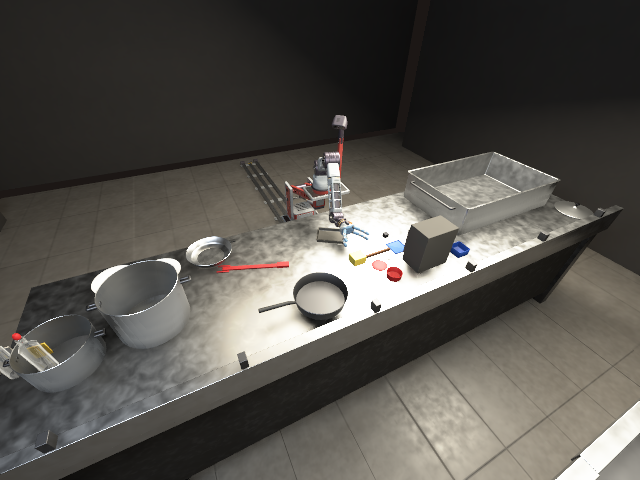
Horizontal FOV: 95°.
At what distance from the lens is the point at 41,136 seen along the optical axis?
3892mm

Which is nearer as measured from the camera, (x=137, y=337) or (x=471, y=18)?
(x=137, y=337)

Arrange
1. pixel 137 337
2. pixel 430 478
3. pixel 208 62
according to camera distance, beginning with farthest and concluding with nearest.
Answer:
pixel 208 62 > pixel 430 478 > pixel 137 337

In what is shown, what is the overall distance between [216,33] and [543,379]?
532.4cm

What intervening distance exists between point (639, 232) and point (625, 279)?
47.9 centimetres

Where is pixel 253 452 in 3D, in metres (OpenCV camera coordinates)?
(-0.395, 1.261, 1.742)

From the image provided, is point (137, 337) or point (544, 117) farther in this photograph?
point (544, 117)

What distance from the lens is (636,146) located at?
2.748 m

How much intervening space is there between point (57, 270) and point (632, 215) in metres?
5.682

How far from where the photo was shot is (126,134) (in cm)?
429.9

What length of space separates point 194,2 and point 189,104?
1257mm

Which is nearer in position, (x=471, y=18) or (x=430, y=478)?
(x=430, y=478)

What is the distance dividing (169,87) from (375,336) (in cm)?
450.2

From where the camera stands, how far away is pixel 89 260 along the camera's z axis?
299.0 centimetres

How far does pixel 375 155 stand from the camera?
5228 millimetres

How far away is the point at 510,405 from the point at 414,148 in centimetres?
436.1

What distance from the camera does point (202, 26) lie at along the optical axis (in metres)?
3.983

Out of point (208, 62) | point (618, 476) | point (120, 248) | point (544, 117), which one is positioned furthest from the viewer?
point (208, 62)

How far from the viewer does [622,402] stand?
2.006 meters

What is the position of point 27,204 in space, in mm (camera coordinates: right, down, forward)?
(-3761, -456, 3774)

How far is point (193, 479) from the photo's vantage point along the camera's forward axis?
1638 mm

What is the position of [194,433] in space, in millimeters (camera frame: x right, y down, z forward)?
(-559, 861, 1307)

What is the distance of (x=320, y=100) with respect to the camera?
5.311m
